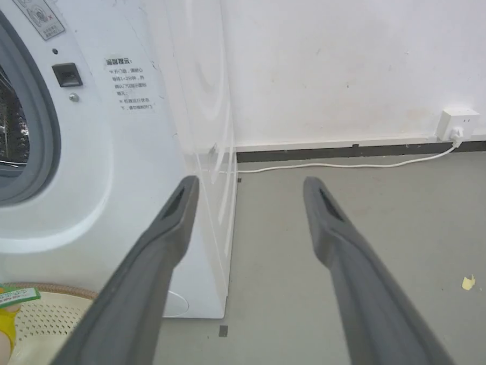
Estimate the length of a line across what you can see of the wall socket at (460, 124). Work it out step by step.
Real size ≈ 11.2 cm
Endpoints: (438, 124), (477, 124)
Size in the image = 477 - 438 = 39 px
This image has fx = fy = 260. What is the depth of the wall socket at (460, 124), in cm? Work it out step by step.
Depth = focal length · real size / size in the image = 260 · 11.2 / 39 = 74.7 cm
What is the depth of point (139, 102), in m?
0.240
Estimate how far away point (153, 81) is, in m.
0.228
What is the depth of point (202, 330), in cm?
50.6
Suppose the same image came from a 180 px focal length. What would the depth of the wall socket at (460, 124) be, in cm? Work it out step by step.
Depth = focal length · real size / size in the image = 180 · 11.2 / 39 = 51.7 cm
